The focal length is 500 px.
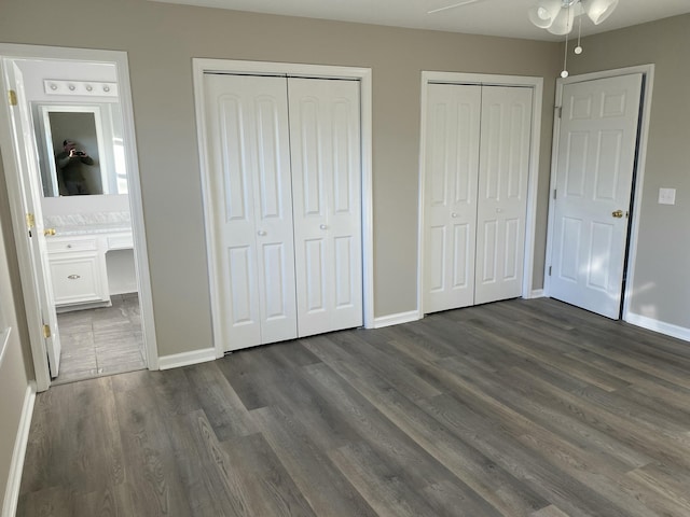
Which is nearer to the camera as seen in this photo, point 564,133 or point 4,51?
point 4,51

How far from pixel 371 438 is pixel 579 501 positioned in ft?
3.32

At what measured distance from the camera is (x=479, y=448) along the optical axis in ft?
8.38

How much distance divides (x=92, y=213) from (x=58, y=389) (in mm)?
2378

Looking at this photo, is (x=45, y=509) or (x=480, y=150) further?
(x=480, y=150)

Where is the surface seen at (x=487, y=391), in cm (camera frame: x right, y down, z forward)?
(90, 84, 315)

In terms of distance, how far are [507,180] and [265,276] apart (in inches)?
96.4

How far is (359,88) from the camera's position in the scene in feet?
12.7

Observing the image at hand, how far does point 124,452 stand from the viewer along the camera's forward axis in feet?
8.43

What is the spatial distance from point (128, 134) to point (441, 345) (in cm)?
269

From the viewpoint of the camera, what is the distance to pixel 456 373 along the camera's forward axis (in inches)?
134

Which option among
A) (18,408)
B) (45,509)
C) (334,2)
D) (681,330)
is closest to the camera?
(45,509)

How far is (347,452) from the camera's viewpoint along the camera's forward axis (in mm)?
2541

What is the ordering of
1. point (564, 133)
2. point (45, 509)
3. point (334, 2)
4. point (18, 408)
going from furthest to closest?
1. point (564, 133)
2. point (334, 2)
3. point (18, 408)
4. point (45, 509)

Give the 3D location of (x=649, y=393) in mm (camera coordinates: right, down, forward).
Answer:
(1880, 835, 3078)

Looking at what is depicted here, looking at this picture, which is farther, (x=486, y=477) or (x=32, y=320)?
(x=32, y=320)

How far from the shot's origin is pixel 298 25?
3.55m

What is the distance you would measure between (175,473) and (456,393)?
1693mm

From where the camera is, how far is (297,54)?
141 inches

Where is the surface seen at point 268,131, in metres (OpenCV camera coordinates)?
(-0.55, -0.92, 3.63)

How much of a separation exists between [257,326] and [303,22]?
227 centimetres

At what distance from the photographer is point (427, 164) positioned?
4281 millimetres

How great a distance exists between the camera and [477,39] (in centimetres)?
423
